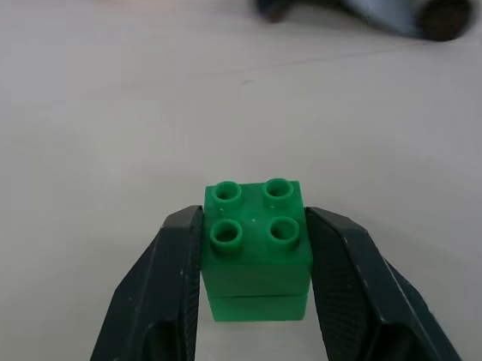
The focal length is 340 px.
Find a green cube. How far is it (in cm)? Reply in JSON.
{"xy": [256, 249], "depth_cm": 9.2}
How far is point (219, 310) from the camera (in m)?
0.106
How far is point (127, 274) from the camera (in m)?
0.068
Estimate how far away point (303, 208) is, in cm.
9.9
